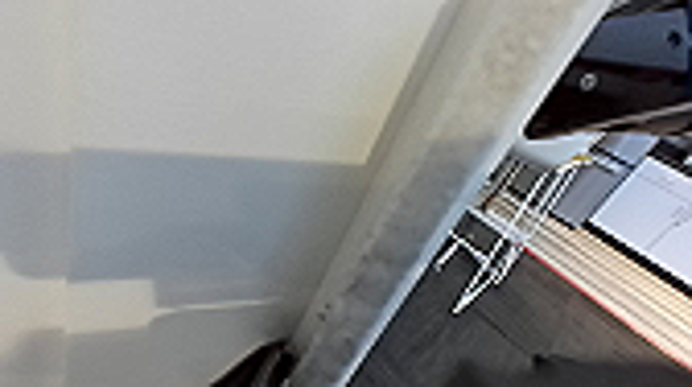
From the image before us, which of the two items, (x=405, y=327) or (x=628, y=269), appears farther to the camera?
(x=628, y=269)

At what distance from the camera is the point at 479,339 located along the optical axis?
1740 millimetres

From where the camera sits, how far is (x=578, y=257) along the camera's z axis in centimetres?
293.9

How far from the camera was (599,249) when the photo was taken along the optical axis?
10.662 ft

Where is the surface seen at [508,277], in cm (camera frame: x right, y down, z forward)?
(106.9, 47.1, 234.4)

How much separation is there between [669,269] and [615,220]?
533 millimetres

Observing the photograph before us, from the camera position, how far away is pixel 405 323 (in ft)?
5.338

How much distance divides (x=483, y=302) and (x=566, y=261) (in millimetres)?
1202

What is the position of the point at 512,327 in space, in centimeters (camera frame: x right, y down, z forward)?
(90.2, 64.7, 192.8)

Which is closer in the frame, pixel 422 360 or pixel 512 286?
pixel 422 360

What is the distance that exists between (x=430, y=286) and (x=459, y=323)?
0.778 ft

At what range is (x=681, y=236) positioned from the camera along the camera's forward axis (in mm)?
3014

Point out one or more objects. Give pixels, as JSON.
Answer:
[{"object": "white wire rack", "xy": [504, 240]}]

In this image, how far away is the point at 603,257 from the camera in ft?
10.276

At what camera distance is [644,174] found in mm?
3180

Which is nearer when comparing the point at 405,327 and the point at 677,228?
the point at 405,327

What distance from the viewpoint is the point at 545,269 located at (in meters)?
2.710

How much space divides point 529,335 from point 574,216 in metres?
1.960
